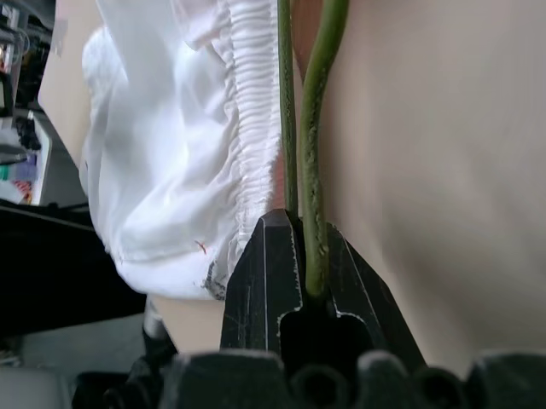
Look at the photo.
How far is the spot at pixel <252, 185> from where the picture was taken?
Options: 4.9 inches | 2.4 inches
4.9 inches
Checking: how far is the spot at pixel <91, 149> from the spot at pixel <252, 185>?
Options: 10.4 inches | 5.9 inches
10.4 inches
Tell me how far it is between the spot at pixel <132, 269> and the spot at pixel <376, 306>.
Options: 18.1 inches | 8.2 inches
8.2 inches
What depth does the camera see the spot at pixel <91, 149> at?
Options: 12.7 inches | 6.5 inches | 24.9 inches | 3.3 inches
12.7 inches
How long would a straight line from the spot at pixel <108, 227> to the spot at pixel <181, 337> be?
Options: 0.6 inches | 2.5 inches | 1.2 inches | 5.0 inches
5.0 inches
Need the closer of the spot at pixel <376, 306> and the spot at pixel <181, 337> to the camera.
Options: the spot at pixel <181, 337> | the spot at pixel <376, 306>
the spot at pixel <376, 306>
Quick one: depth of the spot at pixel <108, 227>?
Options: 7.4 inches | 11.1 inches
11.1 inches
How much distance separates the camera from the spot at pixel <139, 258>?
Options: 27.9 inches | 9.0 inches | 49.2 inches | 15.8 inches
9.0 inches
